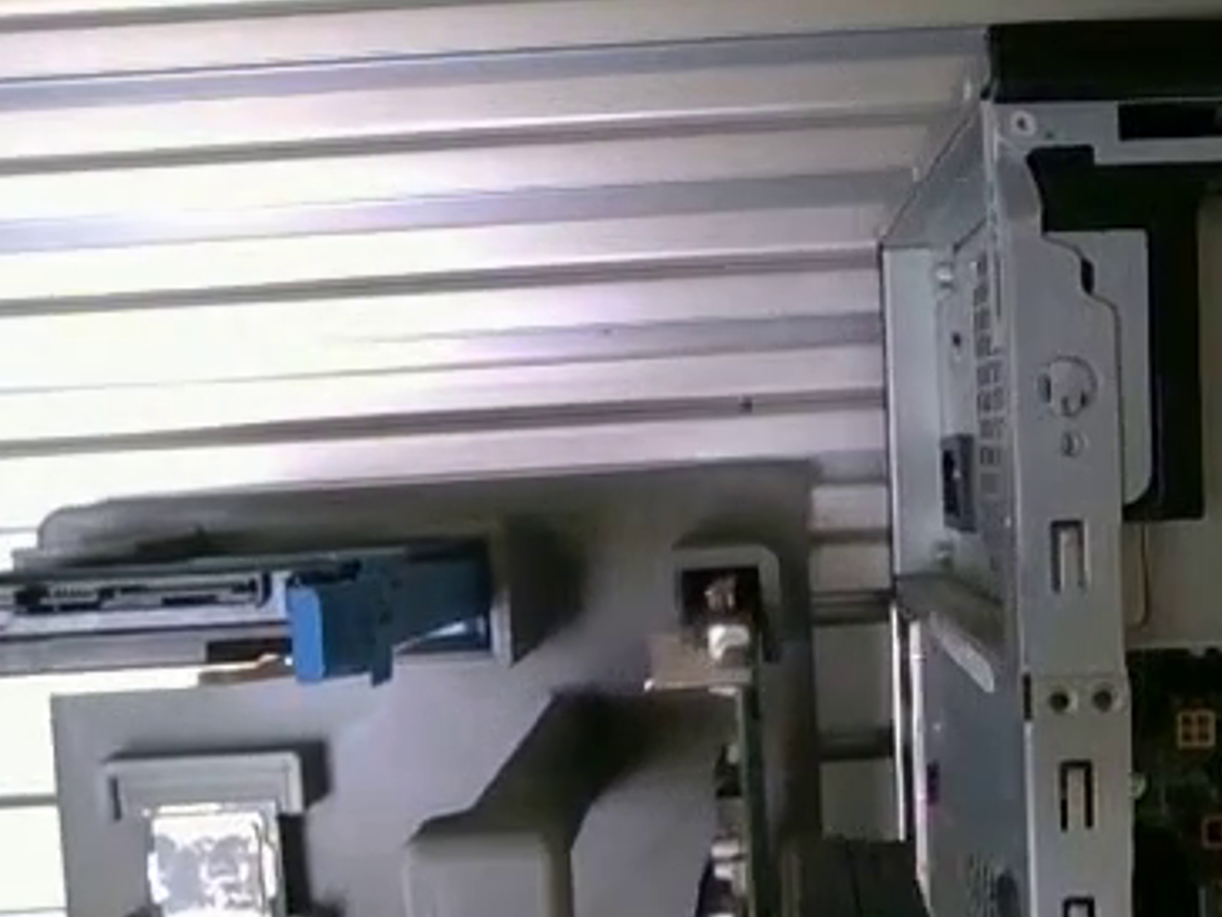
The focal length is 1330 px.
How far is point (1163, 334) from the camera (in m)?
0.209
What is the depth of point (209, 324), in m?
0.375
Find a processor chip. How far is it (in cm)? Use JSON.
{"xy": [209, 854], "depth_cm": 36.2}
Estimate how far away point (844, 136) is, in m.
0.373
